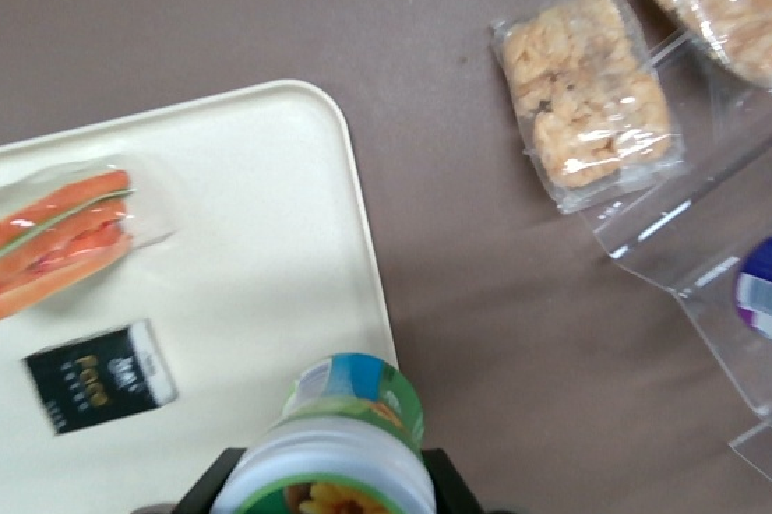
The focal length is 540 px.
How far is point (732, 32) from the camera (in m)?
0.265
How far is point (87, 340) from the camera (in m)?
0.322
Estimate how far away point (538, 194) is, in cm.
32.3
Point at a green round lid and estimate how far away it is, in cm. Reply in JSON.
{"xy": [334, 504], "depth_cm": 11.6}
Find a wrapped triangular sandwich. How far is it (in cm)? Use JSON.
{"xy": [39, 246], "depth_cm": 27.4}
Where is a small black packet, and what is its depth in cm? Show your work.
Pixel: (99, 376)
Edges: (40, 398), (163, 360)
Size in pixels = sqrt((163 - 40)^2 + (398 - 360)^2) = 129 px
Real size: about 7.5 cm
Depth = focal length * real size / size in pixels = 540 * 7.5 / 129 = 31.4 cm
